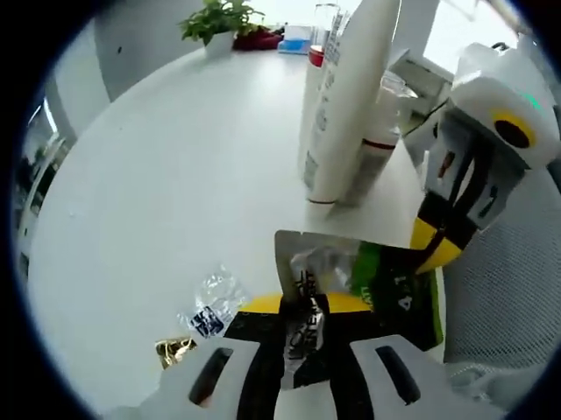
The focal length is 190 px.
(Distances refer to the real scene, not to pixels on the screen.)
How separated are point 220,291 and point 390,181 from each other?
21.3 centimetres

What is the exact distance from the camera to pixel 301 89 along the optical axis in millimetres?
315

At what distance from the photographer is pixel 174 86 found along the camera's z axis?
1.186 feet

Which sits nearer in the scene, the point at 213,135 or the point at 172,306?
the point at 172,306

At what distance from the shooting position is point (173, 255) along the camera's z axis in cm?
14.1

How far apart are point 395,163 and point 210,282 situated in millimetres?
255

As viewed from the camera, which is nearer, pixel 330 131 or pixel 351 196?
pixel 330 131

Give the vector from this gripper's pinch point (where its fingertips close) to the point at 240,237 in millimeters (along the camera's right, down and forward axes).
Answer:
(-47, -32, 31)

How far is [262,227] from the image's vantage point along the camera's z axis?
0.16 metres

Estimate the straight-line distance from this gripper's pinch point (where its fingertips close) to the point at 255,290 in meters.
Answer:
0.03

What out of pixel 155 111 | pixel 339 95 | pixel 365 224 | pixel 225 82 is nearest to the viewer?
pixel 339 95

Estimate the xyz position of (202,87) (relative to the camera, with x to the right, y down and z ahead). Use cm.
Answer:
(-23.2, -31.1, 32.7)

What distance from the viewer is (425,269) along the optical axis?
12.0 centimetres

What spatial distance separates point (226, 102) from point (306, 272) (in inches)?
12.58

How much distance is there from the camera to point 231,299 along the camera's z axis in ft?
0.42

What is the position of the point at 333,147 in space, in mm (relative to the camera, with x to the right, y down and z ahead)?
(19, -36, 91)

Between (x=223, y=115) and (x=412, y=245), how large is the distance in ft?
1.00

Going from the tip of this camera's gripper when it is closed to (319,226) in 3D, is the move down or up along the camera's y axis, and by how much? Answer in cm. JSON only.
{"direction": "up", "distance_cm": 4.1}

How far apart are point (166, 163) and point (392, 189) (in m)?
0.29

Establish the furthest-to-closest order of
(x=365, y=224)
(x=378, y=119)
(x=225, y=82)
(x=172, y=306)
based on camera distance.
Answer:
1. (x=225, y=82)
2. (x=365, y=224)
3. (x=172, y=306)
4. (x=378, y=119)

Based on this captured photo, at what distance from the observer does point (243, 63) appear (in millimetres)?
442

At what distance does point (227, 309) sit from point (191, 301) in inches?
1.30

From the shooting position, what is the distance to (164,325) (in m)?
0.11

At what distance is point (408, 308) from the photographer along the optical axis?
4.76 inches

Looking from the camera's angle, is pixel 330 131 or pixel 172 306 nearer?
pixel 330 131

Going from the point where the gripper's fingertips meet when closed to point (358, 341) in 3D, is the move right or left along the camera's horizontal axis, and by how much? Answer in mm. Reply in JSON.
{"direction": "right", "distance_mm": 26}

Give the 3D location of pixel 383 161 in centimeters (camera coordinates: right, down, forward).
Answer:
(6.1, -3.9, 11.9)
